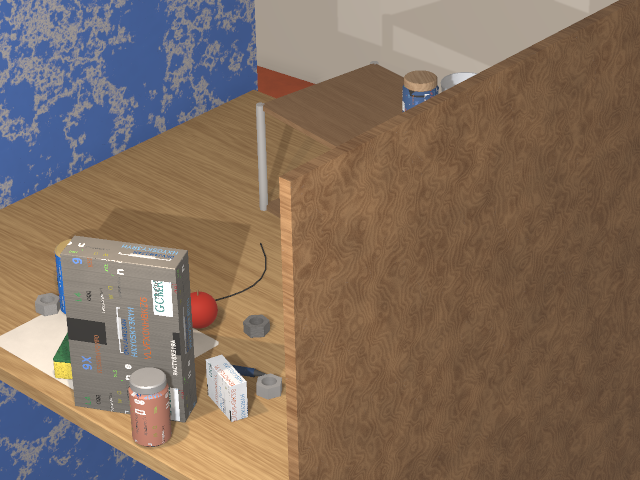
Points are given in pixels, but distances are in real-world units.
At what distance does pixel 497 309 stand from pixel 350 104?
695 millimetres

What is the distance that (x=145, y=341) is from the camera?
297.5 centimetres

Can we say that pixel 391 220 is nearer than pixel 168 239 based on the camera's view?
Yes

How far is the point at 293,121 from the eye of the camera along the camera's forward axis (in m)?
3.450

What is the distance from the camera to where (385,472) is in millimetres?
2864

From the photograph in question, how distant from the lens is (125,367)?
301.1cm

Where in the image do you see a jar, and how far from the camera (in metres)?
(149,407), 2.937 metres

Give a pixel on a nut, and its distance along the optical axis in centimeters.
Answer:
[256,326], 323.3 centimeters

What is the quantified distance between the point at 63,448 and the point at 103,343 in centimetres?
104.9

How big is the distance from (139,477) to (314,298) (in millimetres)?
1725

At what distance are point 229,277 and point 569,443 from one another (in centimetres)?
65.7

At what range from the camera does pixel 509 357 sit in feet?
9.904

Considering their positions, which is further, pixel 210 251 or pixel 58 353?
pixel 210 251

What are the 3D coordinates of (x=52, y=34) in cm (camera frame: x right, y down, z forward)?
(-49.4, -37.9, 358.5)

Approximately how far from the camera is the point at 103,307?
2965 mm

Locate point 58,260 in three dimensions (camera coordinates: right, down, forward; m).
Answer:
(-0.438, 0.034, 3.256)

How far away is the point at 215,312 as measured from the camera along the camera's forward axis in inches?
127.95

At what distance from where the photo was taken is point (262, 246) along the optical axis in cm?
349.5

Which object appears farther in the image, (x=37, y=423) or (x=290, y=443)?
(x=37, y=423)
